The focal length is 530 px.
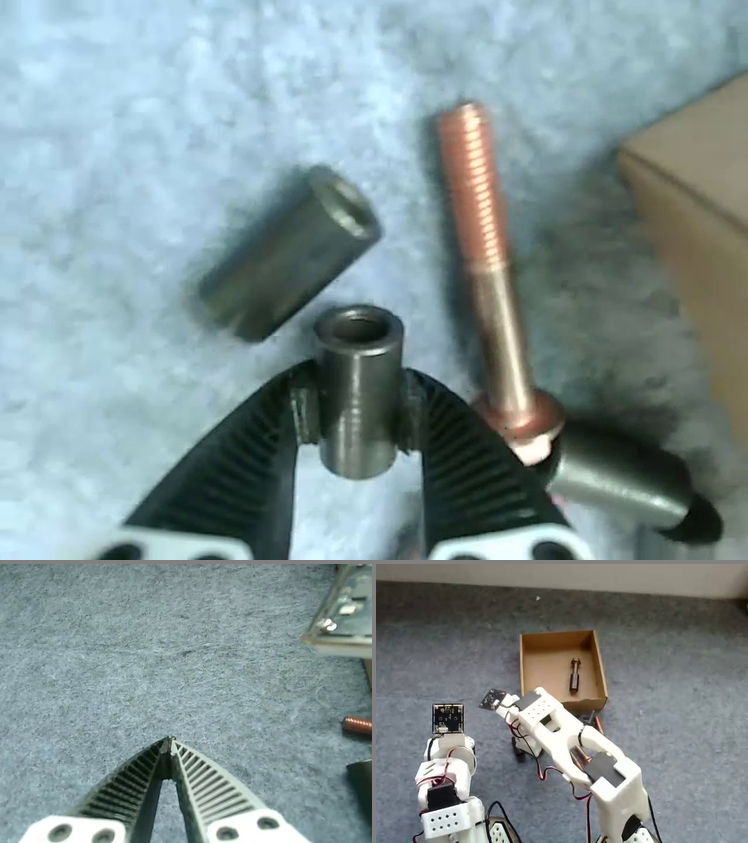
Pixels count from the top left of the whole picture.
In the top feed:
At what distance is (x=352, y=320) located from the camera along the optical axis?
0.110 metres

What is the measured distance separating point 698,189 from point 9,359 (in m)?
0.143

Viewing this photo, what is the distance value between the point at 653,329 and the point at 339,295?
6.7 cm

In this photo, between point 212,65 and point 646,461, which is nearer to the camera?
point 212,65

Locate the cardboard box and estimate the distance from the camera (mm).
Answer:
(702,220), 68 mm

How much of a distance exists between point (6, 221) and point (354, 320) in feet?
0.239

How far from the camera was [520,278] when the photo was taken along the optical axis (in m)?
0.108

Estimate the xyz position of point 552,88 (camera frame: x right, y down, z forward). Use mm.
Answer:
(28, -33, 90)

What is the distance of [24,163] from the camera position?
0.100 m

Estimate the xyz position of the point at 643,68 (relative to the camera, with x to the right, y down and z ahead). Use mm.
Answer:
(42, -35, 88)

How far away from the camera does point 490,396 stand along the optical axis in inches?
4.47

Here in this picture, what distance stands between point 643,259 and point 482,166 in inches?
1.61

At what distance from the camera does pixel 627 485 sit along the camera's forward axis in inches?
4.55

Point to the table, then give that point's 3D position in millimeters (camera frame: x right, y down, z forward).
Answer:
[118, 139], at (-49, -26, 97)

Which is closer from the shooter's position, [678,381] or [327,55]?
[327,55]

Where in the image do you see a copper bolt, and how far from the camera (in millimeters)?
(487, 280), 99 millimeters

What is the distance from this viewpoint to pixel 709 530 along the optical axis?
12.6 centimetres

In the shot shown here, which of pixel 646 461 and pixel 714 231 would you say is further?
pixel 646 461

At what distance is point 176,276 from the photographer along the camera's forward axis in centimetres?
11.0

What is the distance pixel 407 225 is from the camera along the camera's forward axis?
10.3cm
